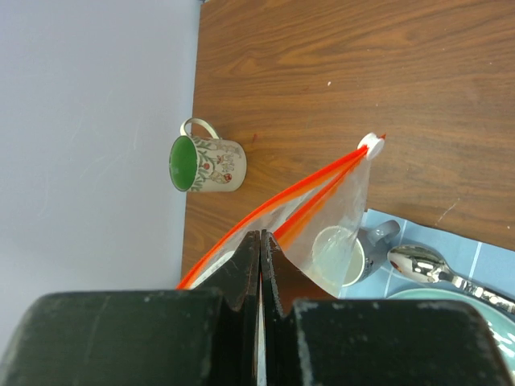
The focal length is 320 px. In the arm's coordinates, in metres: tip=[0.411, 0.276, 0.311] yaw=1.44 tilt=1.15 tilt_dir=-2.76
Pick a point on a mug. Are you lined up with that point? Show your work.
Mug: at (204, 164)
Where the gripper would land if lowered vertically: (458, 221)
Error right in the image ≈ -0.353 m
Error up in the image ≈ 0.094 m
Image right, in the arm's axes = (cos(yaw), sin(yaw)) = (cos(1.44), sin(1.44)) = (0.130, 0.991)
Image up, in the arm's axes = (-sin(yaw), cos(yaw)) = (-0.991, 0.130)
Move = error right × image right + error up × image up = -0.353 × (0.130, 0.991) + 0.094 × (-0.991, 0.130) = (-0.139, -0.338) m
New position = tip + move = (0.411, 0.276) + (-0.139, -0.338) = (0.272, -0.062) m
Length of the move = √((-0.139)² + (-0.338)²) = 0.365 m
Lined up (within 0.02 m)? 0.365 ≥ 0.02, so no
